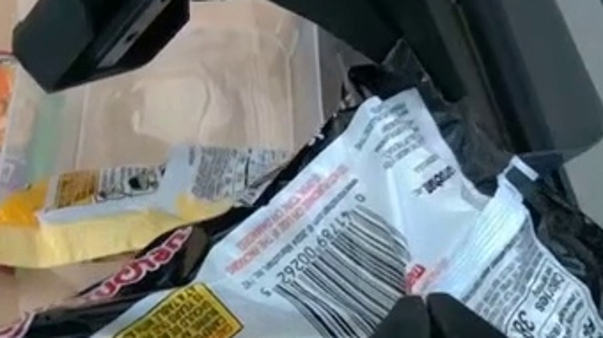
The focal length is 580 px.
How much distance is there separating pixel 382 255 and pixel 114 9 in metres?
0.107

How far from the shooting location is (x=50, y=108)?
0.309 meters

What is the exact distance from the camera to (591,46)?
167.4 centimetres

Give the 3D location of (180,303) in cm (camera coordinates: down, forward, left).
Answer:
(2.7, 11.7, 2.4)

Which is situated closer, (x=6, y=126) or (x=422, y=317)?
(x=422, y=317)

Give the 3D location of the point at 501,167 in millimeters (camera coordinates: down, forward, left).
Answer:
(0, 142, -51)

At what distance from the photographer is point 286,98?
1.201ft

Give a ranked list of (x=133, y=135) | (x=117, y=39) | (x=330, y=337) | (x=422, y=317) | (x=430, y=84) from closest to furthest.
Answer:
(x=422, y=317), (x=330, y=337), (x=430, y=84), (x=117, y=39), (x=133, y=135)

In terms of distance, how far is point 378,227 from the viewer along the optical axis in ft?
0.417

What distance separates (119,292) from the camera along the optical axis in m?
0.120

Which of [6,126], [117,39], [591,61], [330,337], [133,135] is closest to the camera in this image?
[330,337]

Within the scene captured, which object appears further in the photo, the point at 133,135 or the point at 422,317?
the point at 133,135

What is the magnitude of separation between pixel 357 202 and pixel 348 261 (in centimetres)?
1.4

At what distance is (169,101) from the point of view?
350 mm

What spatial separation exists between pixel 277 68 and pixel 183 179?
19.5 centimetres

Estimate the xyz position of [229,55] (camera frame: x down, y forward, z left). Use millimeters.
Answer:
(-70, 374, 44)

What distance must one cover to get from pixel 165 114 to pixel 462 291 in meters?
0.257

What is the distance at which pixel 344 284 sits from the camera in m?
0.120

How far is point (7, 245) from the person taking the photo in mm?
271

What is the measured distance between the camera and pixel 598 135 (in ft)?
0.942

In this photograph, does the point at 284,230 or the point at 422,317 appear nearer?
the point at 422,317

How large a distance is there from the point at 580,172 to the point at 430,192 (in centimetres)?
146.9

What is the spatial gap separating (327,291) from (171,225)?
0.267 ft
